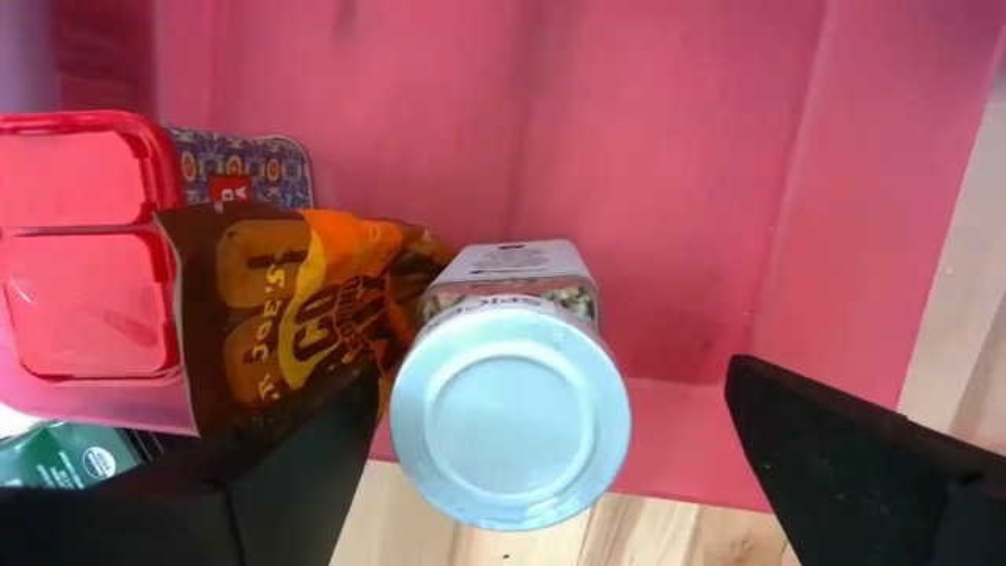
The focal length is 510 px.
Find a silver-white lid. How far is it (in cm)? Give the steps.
Location: (506, 412)
Opposite edges: (390, 412), (629, 412)
Span in pixels = 629 - 390 = 239 px
Actual span: about 4.2 cm
Distance from the camera = focal length * actual span / span in pixels = 510 * 4.2 / 239 = 9.0 cm
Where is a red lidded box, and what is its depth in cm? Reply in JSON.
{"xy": [79, 260], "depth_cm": 11.6}
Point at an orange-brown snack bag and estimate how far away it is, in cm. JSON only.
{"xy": [301, 307], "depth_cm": 10.9}
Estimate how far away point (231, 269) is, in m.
0.09
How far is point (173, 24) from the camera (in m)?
0.18
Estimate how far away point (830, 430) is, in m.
0.08
